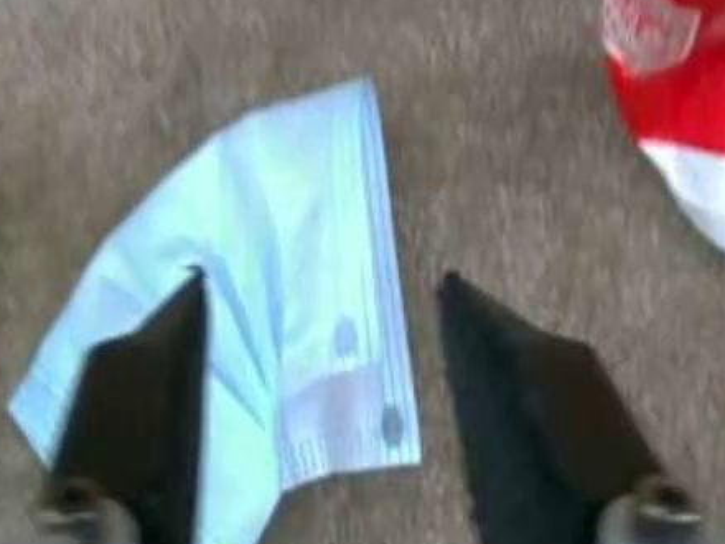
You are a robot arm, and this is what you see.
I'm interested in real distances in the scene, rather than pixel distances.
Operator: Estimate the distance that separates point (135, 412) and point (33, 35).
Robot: 9.0 in
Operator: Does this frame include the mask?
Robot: Yes
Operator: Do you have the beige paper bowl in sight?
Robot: No
